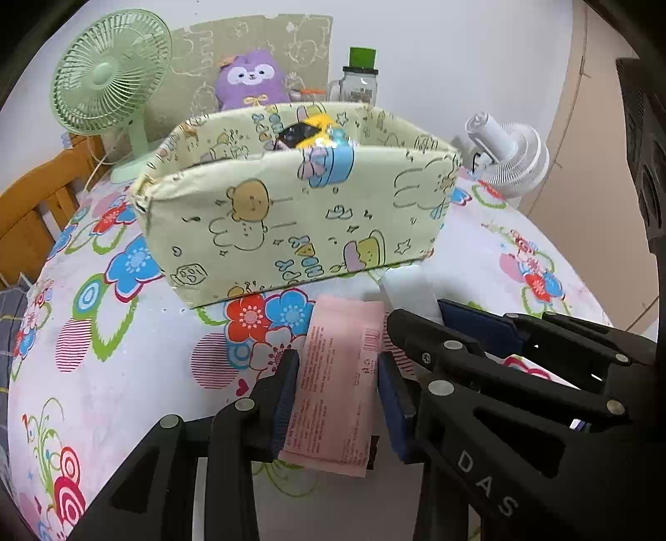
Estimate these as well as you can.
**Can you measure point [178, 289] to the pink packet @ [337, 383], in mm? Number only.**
111

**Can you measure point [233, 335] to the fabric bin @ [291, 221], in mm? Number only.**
81

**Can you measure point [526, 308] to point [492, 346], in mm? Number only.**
128

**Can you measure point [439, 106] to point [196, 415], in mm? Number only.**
877

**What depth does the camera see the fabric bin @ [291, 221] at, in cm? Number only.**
12.9

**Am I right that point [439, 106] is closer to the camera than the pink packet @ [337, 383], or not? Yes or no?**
No.

